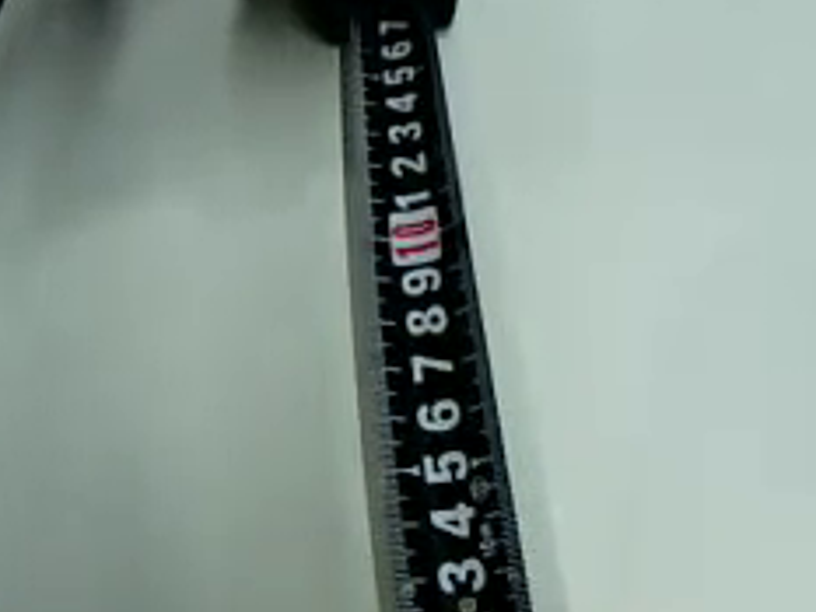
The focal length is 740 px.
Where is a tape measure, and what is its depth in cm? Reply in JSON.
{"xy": [453, 571], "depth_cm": 12.2}
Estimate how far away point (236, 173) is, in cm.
18.1
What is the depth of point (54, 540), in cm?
14.2
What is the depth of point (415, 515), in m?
0.126
